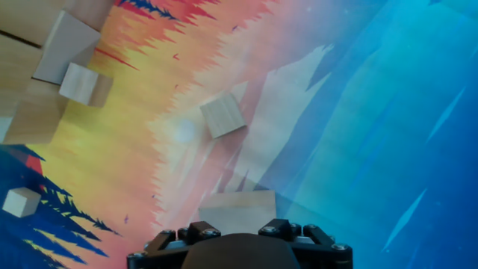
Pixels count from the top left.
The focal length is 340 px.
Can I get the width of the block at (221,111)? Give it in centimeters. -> 3.0 centimeters
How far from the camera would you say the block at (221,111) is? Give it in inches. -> 11.3 inches
